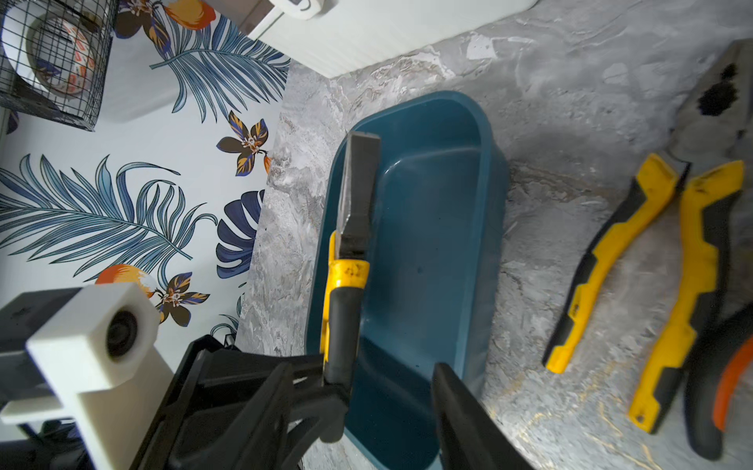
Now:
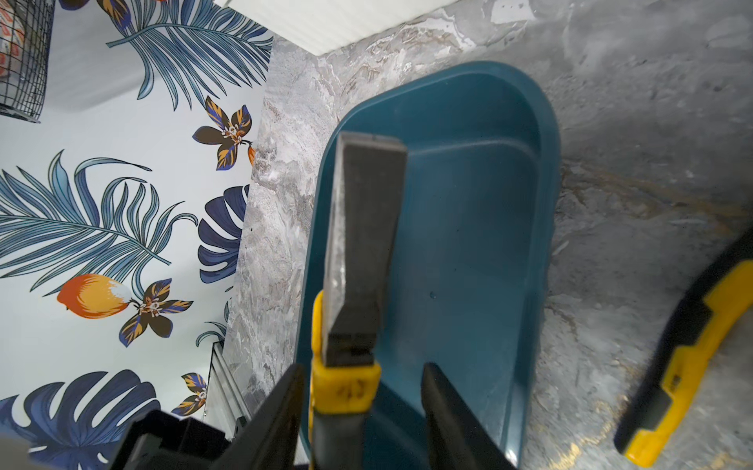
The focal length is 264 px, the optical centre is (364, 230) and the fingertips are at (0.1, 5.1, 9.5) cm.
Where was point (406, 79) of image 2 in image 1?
[402, 99]
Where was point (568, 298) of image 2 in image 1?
[517, 263]
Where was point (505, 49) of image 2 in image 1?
[475, 79]
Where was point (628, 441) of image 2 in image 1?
[548, 356]
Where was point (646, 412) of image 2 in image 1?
[559, 334]
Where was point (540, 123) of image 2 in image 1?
[481, 134]
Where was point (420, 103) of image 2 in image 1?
[409, 120]
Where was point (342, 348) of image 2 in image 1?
[348, 248]
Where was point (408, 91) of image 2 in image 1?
[400, 109]
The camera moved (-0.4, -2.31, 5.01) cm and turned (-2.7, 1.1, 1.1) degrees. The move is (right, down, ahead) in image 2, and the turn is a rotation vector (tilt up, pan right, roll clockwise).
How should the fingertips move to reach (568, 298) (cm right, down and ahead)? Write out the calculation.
Same point in image 1: (517, 263)
Lens distortion: small
Corrected for the turn = (517, 263) rotated by (2.7, -1.1, -1.1) degrees = (510, 247)
Parallax in x = 510 - 568 = -58 px
Pixels from centre = 510 - 364 = 146 px
Depth = (focal length * move right - pixels from centre * move ahead) / parallax = (264 * (-0.4) - 146 * 5.01) / (-58) = (-105.6 - 731.46) / (-58) = -837.06 / (-58) = 14.4 cm
Right of the camera: about 11.2 cm
Down from the camera: about 3.5 cm
From the fingertips = (right, down, depth) - fingertips = (11.2, 3.5, 14.4) - (0.1, 5.1, 9.5) = (11.1, -1.6, 4.9) cm
Between the fingers? no
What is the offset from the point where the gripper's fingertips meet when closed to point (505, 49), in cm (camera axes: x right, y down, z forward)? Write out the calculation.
Same point in image 1: (475, 79)
Lens distortion: small
Corrected for the turn = (475, 79) rotated by (2.7, -1.1, -1.1) degrees = (469, 61)
Parallax in x = 469 - 505 = -36 px
Pixels from centre = 469 - 364 = 105 px
Depth = (focal length * move right - pixels from centre * move ahead) / parallax = (264 * (-0.4) - 105 * 5.01) / (-36) = (-105.6 - 526.05) / (-36) = -631.65 / (-36) = 17.5 cm
Right of the camera: about 9.3 cm
Down from the camera: about -11.2 cm
From the fingertips = (right, down, depth) - fingertips = (9.3, -11.2, 17.5) - (0.1, 5.1, 9.5) = (9.2, -16.3, 8.0) cm
Between the fingers? no
